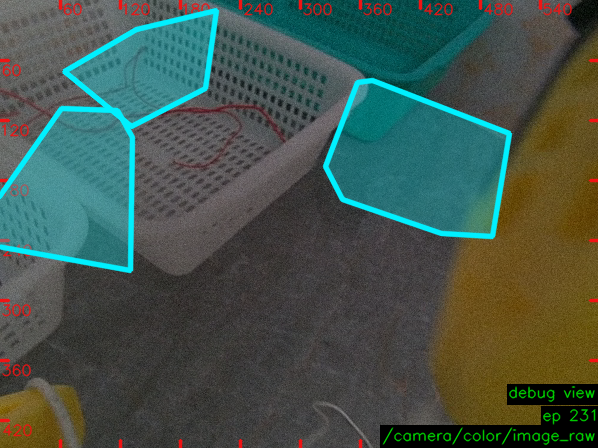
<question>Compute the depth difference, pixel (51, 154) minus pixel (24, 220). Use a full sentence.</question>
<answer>The extra depth of pixel (51, 154) over pixel (24, 220) is 14.2 centimeters.</answer>
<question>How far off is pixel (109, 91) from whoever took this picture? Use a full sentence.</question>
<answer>Judging by eye, pixel (109, 91) is 54.8 centimeters from the camera.</answer>
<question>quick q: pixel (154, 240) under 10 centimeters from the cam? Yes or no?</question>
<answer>No.</answer>
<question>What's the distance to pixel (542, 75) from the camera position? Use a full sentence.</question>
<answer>Relative to the camera, pixel (542, 75) sits at a depth of 57.4 centimeters.</answer>
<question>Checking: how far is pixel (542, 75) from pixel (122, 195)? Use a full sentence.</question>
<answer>From pixel (542, 75) to pixel (122, 195) it is 51.0 centimeters.</answer>
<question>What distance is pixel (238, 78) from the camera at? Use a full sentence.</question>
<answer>From the viewpoint of this photo, pixel (238, 78) is 50.3 centimeters away.</answer>
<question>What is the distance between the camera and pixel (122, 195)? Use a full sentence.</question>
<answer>Along the camera's viewing axis, pixel (122, 195) is 43.5 centimeters out.</answer>
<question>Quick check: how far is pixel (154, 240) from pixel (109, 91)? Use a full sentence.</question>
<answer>As the crow flies, pixel (154, 240) to pixel (109, 91) is 33.8 centimeters.</answer>
